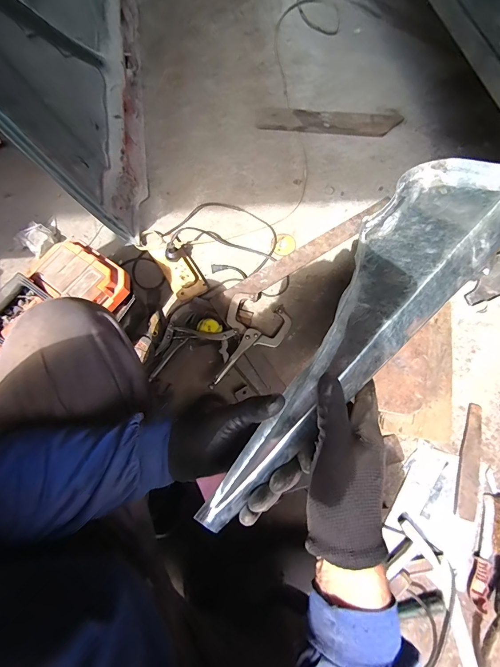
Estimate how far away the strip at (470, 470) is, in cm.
75.0
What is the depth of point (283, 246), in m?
0.914
